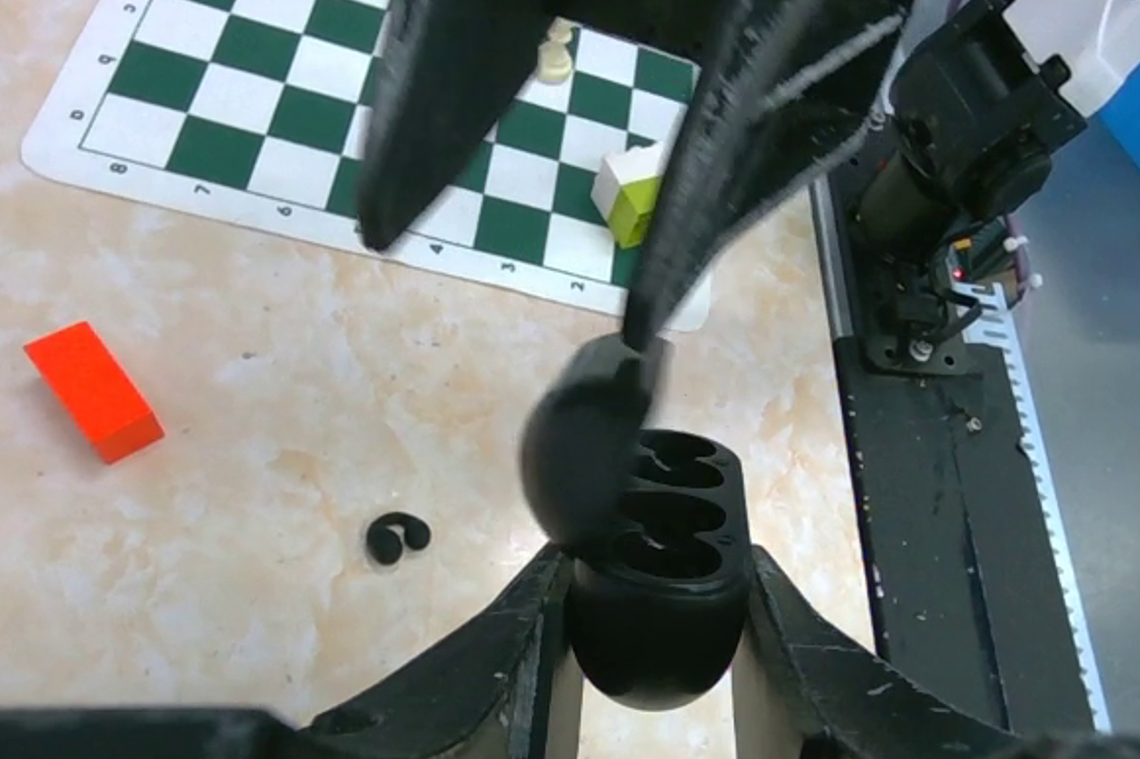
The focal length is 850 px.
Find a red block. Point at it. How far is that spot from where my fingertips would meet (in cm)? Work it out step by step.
Where the fingertips would meet: at (653, 567), depth ≈ 14.9 cm
Red block: at (69, 357), depth ≈ 33.3 cm
Forward = object depth − fingertip depth = 33.3 − 14.9 = 18.4 cm
Right of the fingertips ≈ -23.2 cm
Down from the fingertips ≈ -5.9 cm
Straight-line distance = √(forward² + right² + down²) = √(18.4² + (-23.2)² + (-5.9)²) = 30.2 cm
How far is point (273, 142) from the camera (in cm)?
42.7
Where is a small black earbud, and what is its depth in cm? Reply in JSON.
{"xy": [381, 540], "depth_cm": 36.2}
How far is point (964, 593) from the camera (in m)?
0.449
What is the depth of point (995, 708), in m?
0.428
